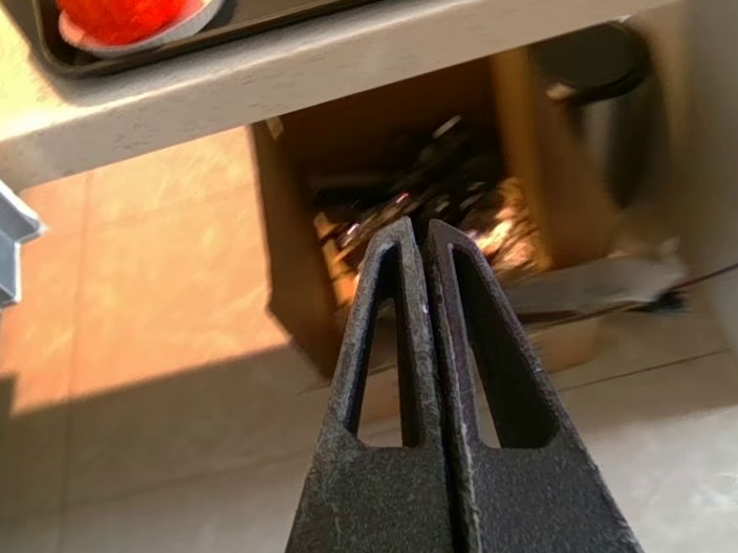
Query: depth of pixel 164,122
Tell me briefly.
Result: Its depth is about 38.9cm.
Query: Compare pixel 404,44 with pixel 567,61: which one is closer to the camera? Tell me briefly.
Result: Pixel 404,44 is closest.
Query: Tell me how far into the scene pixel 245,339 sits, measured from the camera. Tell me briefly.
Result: Close to 123.7cm.
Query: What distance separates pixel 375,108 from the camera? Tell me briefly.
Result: It's about 117.5cm away.
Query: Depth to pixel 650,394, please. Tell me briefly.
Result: Around 112.6cm.
